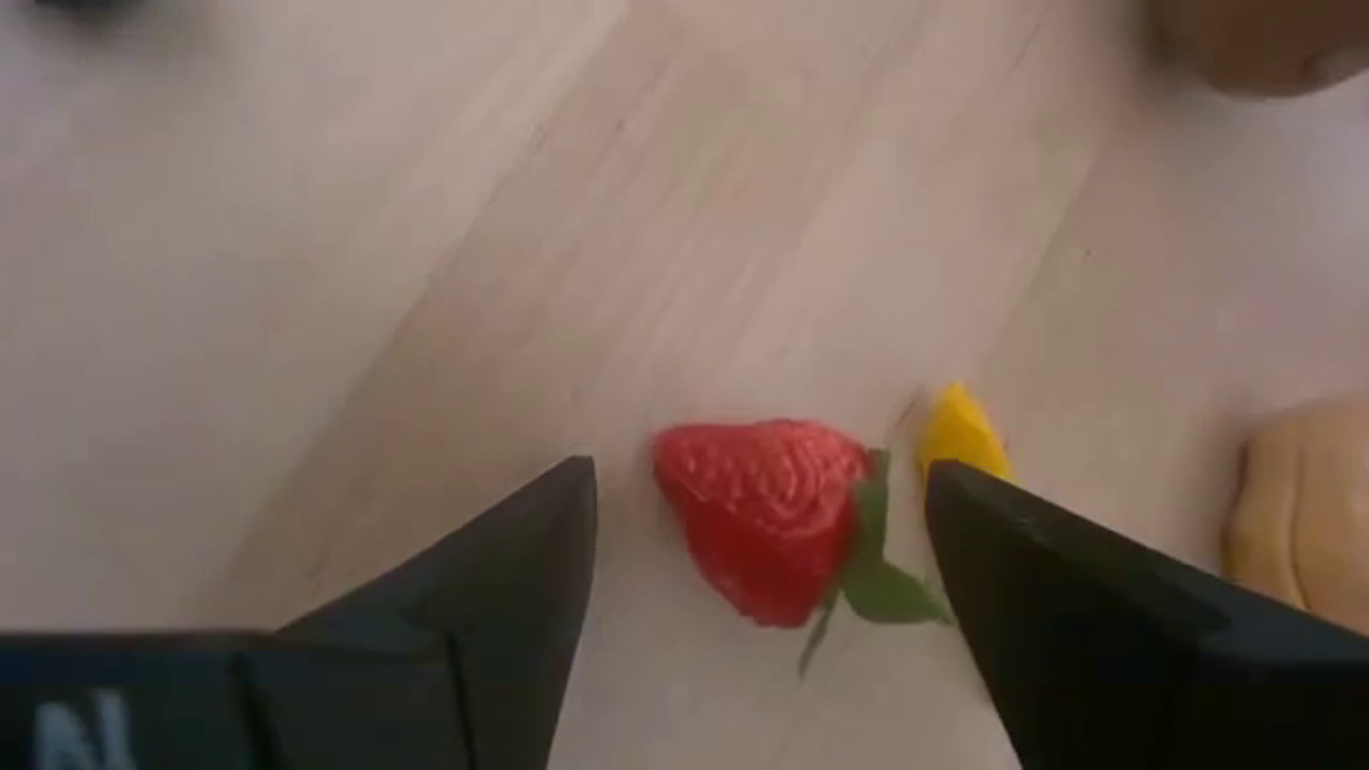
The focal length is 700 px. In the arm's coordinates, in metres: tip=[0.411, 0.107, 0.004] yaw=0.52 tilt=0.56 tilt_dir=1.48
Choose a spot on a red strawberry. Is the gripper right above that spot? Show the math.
Red strawberry: at (754, 480)
Spot straight below the gripper: (748, 497)
Gap right in the image ≈ -0.002 m
Gap up in the image ≈ 0.004 m
Image right, in the arm's axes = (cos(yaw), sin(yaw)) = (cos(0.52), sin(0.52)) = (0.868, 0.497)
Image up, in the arm's axes = (-sin(yaw), cos(yaw)) = (-0.497, 0.868)
Move = gap right × image right + gap up × image up = -0.002 × (0.868, 0.497) + 0.004 × (-0.497, 0.868) = (-0.004, 0.002) m
New position = tip + move = (0.411, 0.107) + (-0.004, 0.002) = (0.407, 0.109) m
Distance to move = √((-0.004)² + 0.002²) = 0.004 m
Lined up (within 0.02 m)? 0.004 < 0.02, so yes
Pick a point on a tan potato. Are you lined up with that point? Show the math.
Tan potato: at (1299, 522)
Spot straight below the gripper: (748, 497)
Gap right in the image ≈ 0.116 m
Gap up in the image ≈ -0.007 m
Image right, in the arm's axes = (cos(yaw), sin(yaw)) = (cos(0.52), sin(0.52)) = (0.868, 0.497)
Image up, in the arm's axes = (-sin(yaw), cos(yaw)) = (-0.497, 0.868)
Move = gap right × image right + gap up × image up = 0.116 × (0.868, 0.497) + (-0.007) × (-0.497, 0.868) = (0.104, 0.052) m
New position = tip + move = (0.411, 0.107) + (0.104, 0.052) = (0.515, 0.159) m
Distance to move = √(0.104² + 0.052²) = 0.116 m
Lined up (within 0.02 m)? 0.116 ≥ 0.02, so no
